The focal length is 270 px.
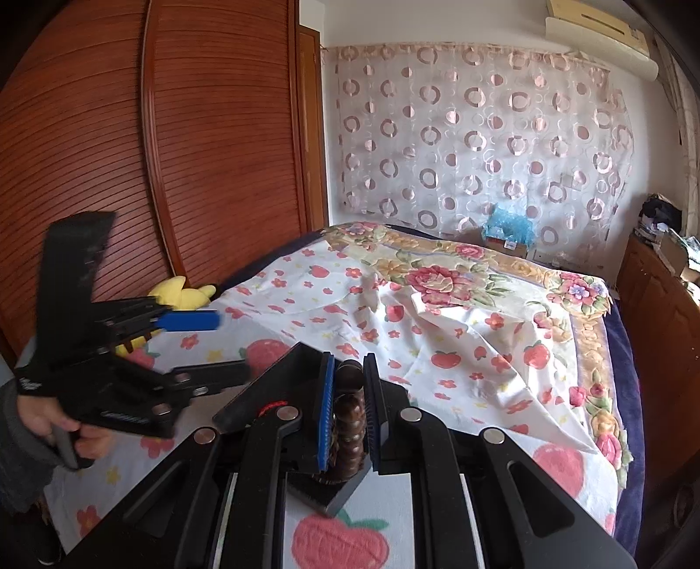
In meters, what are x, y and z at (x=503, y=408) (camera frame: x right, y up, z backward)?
(0.303, -0.220, -0.432)

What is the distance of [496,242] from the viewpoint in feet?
5.080

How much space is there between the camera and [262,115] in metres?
0.897

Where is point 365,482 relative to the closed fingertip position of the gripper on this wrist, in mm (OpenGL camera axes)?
(14, -133, -72)

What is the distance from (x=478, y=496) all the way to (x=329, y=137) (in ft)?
7.801

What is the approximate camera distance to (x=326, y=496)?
0.153 metres

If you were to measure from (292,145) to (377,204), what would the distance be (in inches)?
43.72

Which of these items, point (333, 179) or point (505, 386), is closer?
point (505, 386)

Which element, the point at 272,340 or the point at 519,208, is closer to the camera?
the point at 272,340

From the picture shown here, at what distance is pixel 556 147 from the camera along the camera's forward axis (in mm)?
1156

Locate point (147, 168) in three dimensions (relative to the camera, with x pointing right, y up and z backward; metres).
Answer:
(-0.623, 0.395, -0.593)

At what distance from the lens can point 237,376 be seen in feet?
0.510

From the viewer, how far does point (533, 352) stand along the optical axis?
0.529 meters

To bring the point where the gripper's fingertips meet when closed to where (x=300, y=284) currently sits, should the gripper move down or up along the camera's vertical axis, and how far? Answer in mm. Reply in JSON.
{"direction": "up", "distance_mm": 75}

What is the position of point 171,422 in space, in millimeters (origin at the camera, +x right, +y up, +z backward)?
(-88, -63, -102)

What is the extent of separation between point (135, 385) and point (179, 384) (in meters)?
0.026

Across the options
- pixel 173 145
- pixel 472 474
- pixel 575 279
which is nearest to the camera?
pixel 472 474

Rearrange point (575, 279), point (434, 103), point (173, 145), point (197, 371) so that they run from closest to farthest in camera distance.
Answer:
point (197, 371), point (173, 145), point (575, 279), point (434, 103)

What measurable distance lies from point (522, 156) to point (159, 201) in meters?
1.980

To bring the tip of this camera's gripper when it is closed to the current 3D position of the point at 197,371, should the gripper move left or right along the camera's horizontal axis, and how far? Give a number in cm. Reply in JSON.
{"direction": "left", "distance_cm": 8.9}

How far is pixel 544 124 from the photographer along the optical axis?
1.125 meters

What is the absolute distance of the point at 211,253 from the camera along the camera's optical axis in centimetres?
91.8

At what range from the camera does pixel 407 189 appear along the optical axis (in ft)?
6.234

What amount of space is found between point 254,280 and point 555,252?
187.8 centimetres

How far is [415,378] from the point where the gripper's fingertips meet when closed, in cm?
51.4

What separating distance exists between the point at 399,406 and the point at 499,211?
197.4 cm
